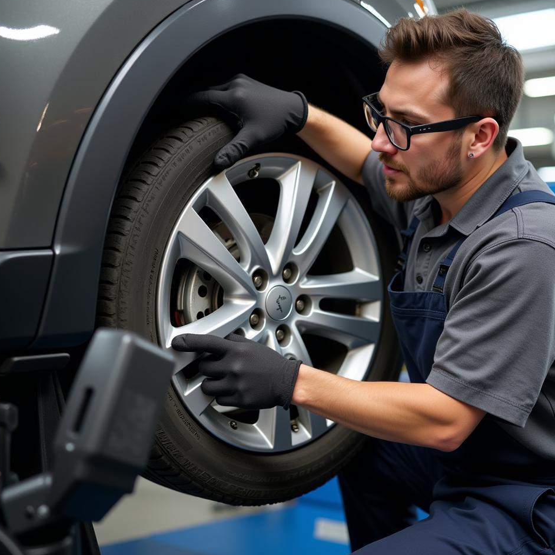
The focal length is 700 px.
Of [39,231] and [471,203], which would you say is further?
[471,203]

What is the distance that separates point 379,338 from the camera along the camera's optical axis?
65.9 inches

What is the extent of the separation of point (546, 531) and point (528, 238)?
1.80 ft

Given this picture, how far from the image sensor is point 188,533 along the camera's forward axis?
7.17 ft

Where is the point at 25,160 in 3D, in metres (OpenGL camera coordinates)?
(-0.35, 0.16, -0.97)

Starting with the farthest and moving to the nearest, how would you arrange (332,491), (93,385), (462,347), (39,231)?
(332,491)
(462,347)
(39,231)
(93,385)

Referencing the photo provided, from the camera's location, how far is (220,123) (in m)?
1.31

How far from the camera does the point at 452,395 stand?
4.03 ft

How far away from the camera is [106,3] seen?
1040mm

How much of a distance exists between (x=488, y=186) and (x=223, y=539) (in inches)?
53.7

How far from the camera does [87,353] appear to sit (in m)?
0.74

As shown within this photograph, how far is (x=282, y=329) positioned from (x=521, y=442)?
20.1 inches

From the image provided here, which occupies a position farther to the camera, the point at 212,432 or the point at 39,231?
the point at 212,432

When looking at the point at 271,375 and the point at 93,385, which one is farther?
the point at 271,375

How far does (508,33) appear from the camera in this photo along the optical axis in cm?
920

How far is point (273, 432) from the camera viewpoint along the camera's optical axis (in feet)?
4.65

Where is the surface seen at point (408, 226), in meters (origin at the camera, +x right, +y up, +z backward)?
(0.30, 0.12, -1.59)

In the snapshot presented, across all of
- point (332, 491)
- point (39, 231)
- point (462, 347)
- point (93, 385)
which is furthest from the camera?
point (332, 491)

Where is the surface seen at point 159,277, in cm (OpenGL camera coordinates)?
(-20, 0, -121)

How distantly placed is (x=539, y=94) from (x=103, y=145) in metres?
12.1

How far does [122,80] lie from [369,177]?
693mm

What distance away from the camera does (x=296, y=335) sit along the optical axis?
4.71 feet

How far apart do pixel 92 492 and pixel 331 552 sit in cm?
154
